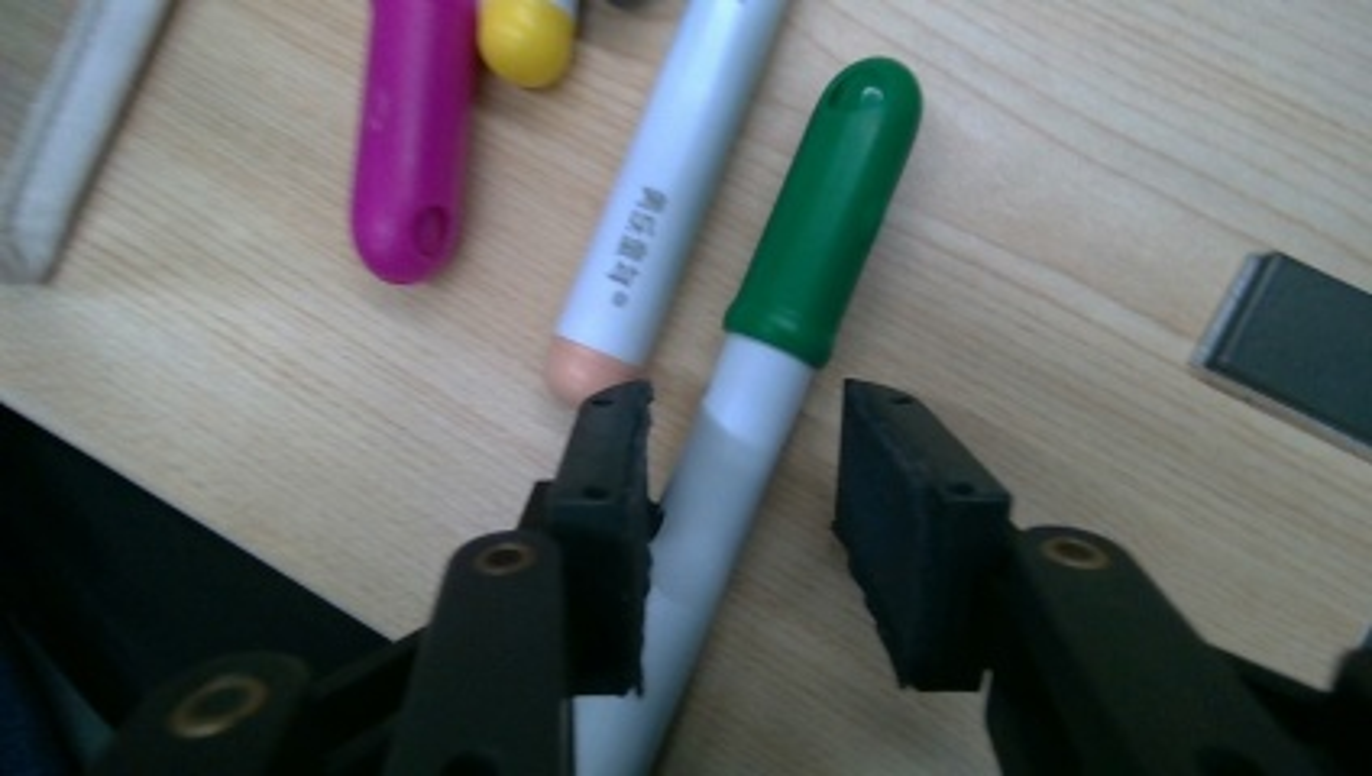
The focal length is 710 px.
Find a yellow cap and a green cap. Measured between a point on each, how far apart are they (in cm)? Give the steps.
Yellow cap: pixel (535, 63), depth ≈ 11.1 cm
Green cap: pixel (787, 308), depth ≈ 10.6 cm
Gap across the image ≈ 5.6 cm
Depth gap = 11.1 − 10.6 = 0.5 cm
Distance = √(gap across the image² + depth gap²) = √(5.6² + 0.5²) = 5.6 cm
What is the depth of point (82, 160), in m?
0.122
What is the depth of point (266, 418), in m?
0.122
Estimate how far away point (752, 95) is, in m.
0.114
